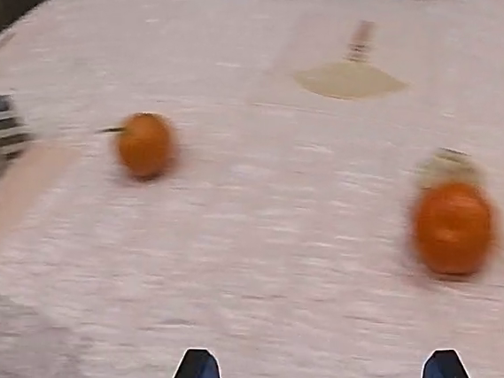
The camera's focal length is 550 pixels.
To grasp the small orange at (452,232), what opening width is needed?
(A) 30 mm
(B) 17 mm
(C) 5 mm
(D) 10 mm

(A)

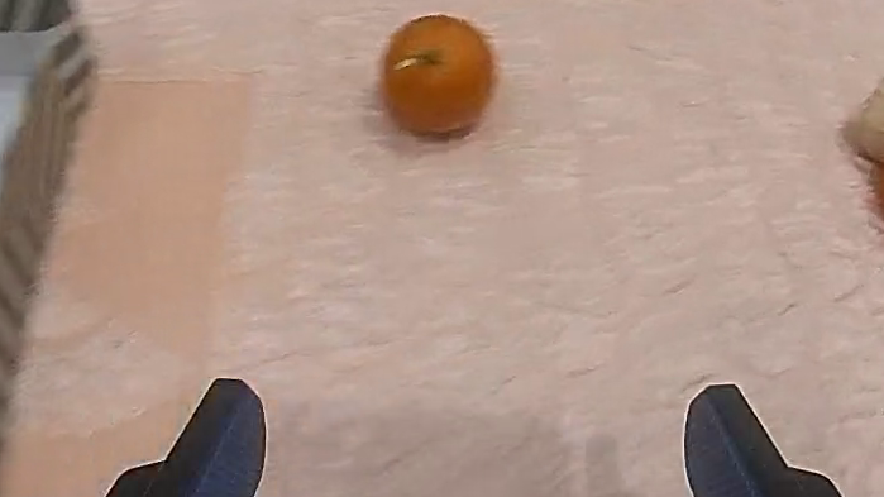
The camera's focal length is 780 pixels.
To grasp the orange at (435,61), what opening width is needed?
(A) 20 mm
(B) 30 mm

(B)

